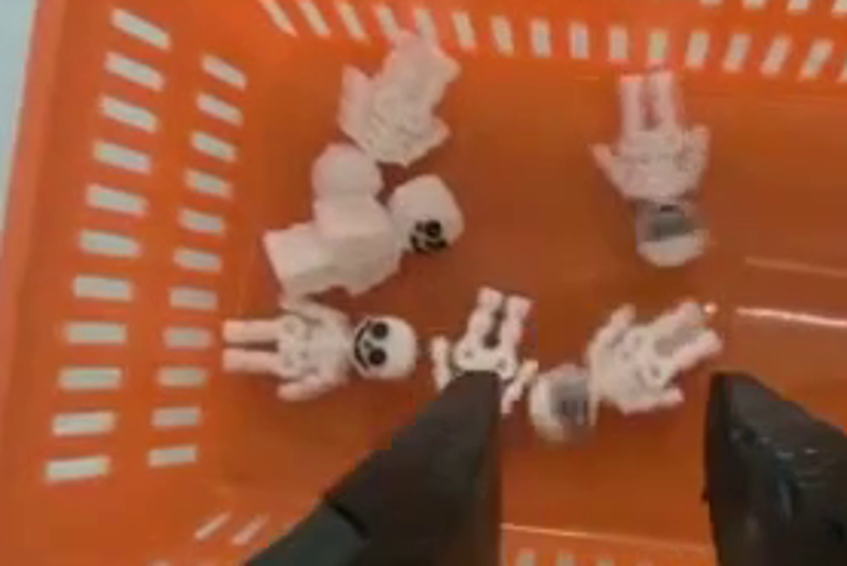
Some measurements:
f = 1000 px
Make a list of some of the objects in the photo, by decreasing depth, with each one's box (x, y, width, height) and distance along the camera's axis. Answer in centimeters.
- white skeleton figurine: [336, 34, 123, 131], 18.1 cm
- white skeleton figurine: [431, 288, 107, 125], 18.1 cm
- white skeleton figurine: [223, 300, 196, 101], 18.0 cm
- white skeleton figurine: [593, 70, 116, 196], 17.9 cm
- white skeleton figurine: [263, 144, 202, 153], 17.8 cm
- white skeleton figurine: [529, 300, 193, 141], 17.6 cm

